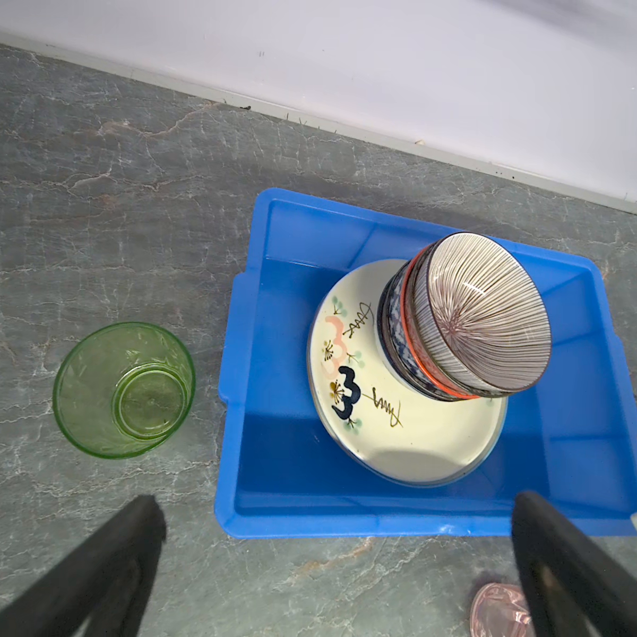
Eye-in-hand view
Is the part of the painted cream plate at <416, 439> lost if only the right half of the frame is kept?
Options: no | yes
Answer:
no
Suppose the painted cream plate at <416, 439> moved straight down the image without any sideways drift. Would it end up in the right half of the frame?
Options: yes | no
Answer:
yes
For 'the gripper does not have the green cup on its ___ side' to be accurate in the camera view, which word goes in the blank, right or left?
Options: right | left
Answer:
right
